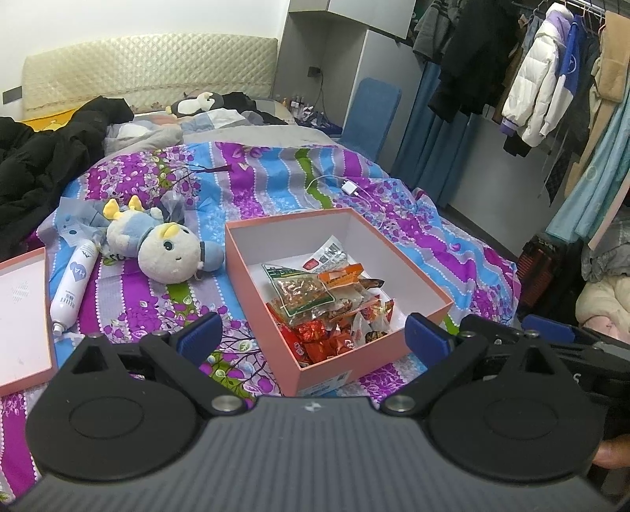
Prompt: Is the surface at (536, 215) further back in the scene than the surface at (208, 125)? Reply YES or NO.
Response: YES

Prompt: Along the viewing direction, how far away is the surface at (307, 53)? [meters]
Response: 2.0 meters

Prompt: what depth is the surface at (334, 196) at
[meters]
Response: 1.0 meters

